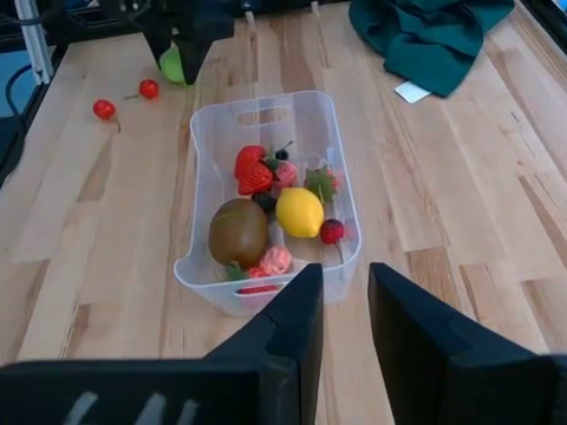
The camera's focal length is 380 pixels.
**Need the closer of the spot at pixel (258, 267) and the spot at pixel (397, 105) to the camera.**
The spot at pixel (258, 267)

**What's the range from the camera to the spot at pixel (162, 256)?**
389 millimeters

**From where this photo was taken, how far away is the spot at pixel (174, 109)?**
525 millimeters

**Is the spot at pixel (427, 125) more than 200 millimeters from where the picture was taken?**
Yes

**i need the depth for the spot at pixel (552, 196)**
366 millimeters

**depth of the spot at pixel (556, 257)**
329 millimeters

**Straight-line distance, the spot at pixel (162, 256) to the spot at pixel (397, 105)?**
330 millimeters

